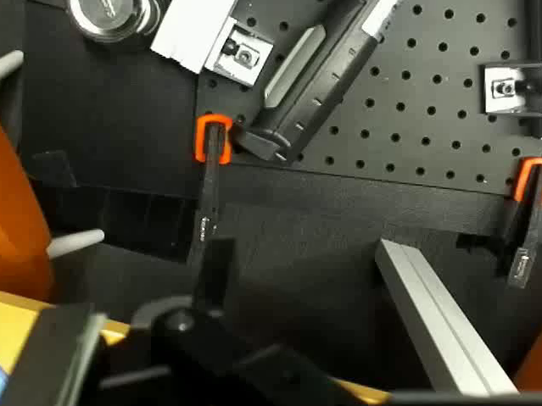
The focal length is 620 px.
distance camera the point at (135, 296)
No need to be exact.
Answer: Close to 167 centimeters.
Quick one: depth of the point at (13, 50)? No need to be exact.
Answer: 147 centimeters from the camera.
How far off is the pale bar near (448, 321) from whoever took this picture? No need to be exact.
Answer: It's roughly 112 centimeters from the lens.
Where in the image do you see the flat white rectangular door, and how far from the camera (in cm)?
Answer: I can't tell, because I don't see any flat white rectangular door.
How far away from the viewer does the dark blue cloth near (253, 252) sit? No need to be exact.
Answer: I can't find the dark blue cloth in this picture.
